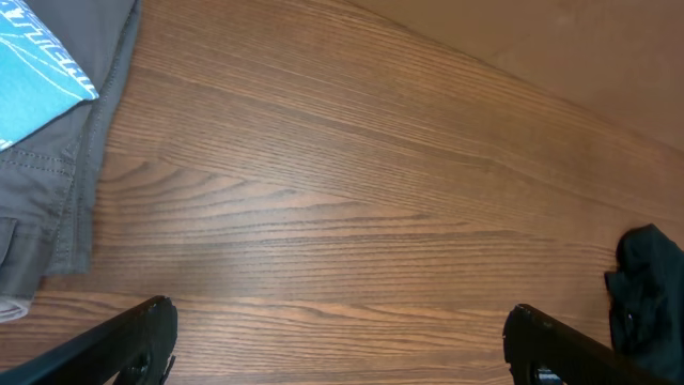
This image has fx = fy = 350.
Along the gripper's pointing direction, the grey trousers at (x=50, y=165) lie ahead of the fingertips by 14.6 cm.
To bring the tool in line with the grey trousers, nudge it left.
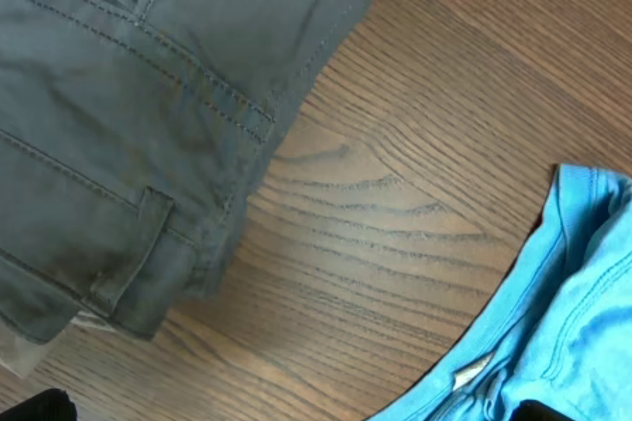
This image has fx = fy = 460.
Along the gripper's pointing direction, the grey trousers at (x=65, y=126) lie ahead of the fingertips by 8.7 cm.
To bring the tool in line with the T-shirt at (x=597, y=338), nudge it right.
